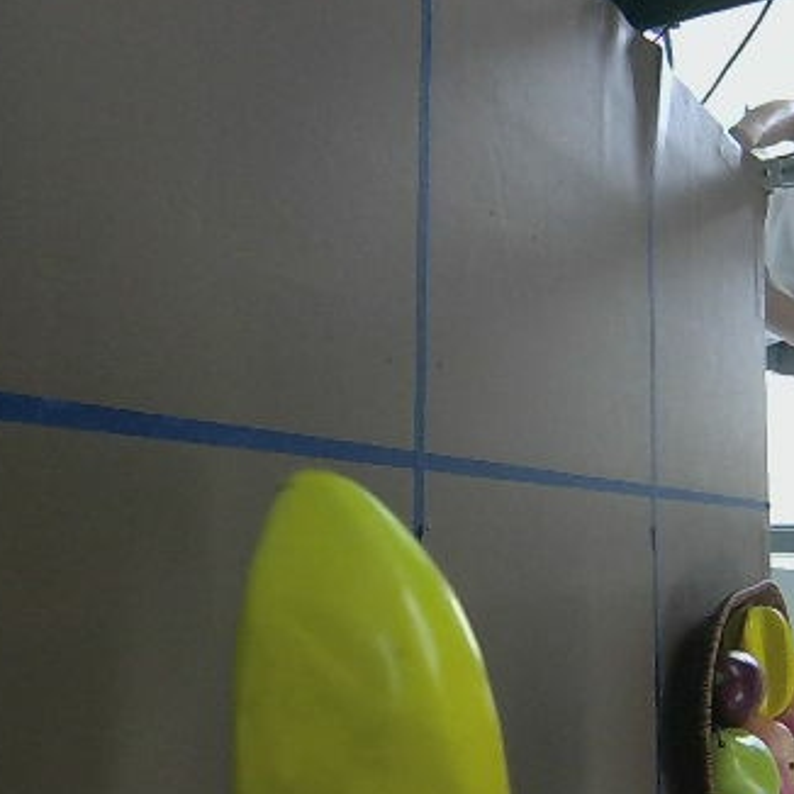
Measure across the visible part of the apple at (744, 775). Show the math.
Actual span ~ 5.3 cm
Opposite edges: (714, 775), (778, 775)
Apparent span = 778 - 714 = 64 px
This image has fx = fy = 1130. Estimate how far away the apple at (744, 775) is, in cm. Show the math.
Distance = focal length * actual span / apparent span = 1130 * 5.3 / 64 = 93.6 cm
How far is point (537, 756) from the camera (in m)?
0.75
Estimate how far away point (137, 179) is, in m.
0.46
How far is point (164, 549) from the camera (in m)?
0.46
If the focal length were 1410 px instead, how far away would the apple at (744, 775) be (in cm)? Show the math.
Distance = focal length * actual span / apparent span = 1410 * 5.3 / 64 = 116.8 cm
